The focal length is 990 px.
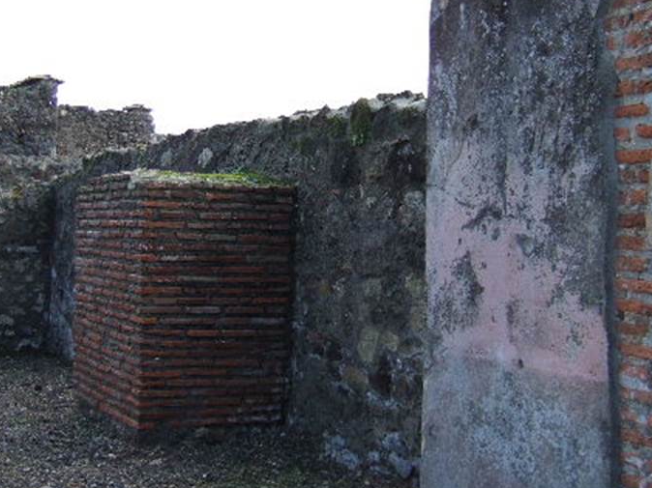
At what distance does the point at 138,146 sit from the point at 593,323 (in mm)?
6244

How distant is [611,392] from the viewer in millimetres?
2784

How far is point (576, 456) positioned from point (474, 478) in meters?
0.48

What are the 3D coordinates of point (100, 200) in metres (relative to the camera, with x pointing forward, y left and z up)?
(6.05, 1.40, 0.27)

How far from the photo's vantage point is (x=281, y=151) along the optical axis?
234 inches

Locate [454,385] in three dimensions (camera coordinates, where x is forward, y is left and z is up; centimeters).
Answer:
(337, -43, -48)

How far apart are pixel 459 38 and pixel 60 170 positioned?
874 cm

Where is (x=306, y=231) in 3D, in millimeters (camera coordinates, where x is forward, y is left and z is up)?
(5570, 113, 71)

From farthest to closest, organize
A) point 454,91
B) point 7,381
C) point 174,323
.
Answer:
point 7,381 > point 174,323 > point 454,91

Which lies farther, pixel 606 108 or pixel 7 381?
pixel 7 381

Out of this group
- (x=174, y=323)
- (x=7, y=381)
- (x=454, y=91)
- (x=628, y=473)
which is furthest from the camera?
(x=7, y=381)

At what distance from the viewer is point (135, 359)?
543cm

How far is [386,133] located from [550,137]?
2023mm

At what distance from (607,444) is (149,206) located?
326 cm

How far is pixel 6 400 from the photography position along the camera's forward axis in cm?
699

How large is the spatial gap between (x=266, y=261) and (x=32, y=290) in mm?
4315

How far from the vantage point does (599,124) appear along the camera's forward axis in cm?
281

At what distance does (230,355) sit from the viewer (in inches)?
217

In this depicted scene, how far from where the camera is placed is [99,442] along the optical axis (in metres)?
5.60

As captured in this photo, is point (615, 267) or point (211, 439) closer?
point (615, 267)

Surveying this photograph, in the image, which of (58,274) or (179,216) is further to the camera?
(58,274)

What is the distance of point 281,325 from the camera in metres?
5.62

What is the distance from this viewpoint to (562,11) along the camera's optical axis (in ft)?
9.63
